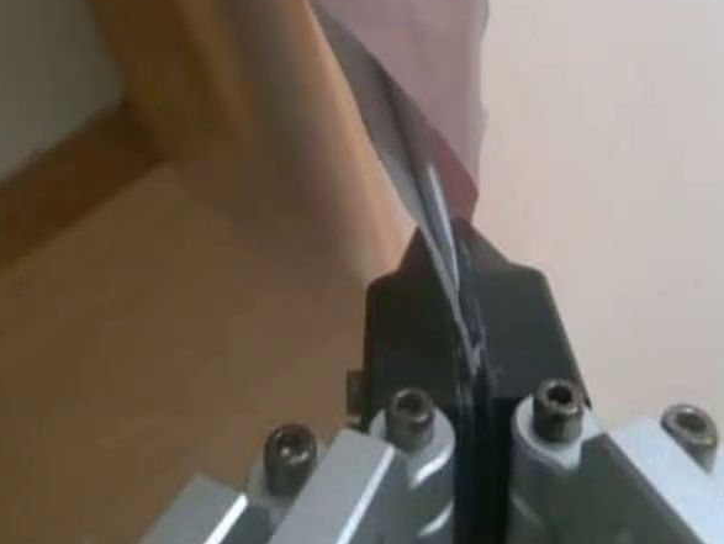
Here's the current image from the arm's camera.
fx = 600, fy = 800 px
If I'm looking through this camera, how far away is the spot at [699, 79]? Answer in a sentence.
The depth of the spot at [699, 79] is 39.9 cm.
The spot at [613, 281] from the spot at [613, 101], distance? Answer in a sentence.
Between the spot at [613, 281] and the spot at [613, 101], the distance is 9.8 cm.
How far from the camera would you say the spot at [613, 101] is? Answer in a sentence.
The camera sees the spot at [613, 101] at a depth of 41.1 cm.
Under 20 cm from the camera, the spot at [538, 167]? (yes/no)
no
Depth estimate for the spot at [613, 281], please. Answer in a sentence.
The spot at [613, 281] appears at a camera distance of 39.2 cm.
